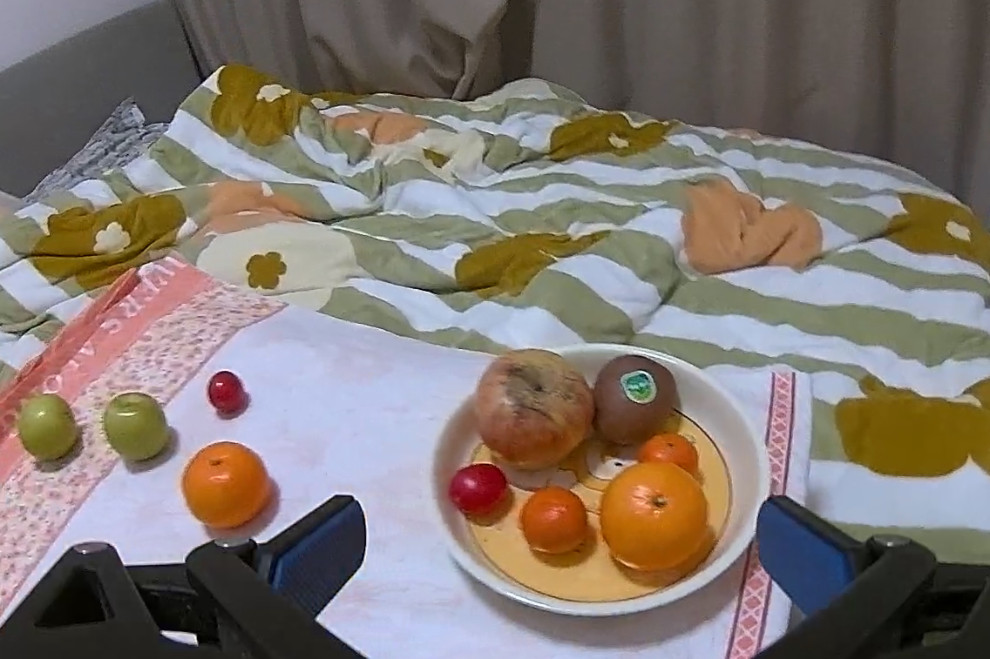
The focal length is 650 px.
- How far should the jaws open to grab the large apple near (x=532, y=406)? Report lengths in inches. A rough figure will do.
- 3 inches
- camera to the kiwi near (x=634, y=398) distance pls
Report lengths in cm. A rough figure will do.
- 39 centimeters
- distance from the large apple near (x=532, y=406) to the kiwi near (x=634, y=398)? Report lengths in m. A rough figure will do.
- 0.07 meters
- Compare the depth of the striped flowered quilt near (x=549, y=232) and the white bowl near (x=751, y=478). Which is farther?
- the striped flowered quilt
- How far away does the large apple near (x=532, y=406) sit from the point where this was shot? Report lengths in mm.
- 364 millimeters
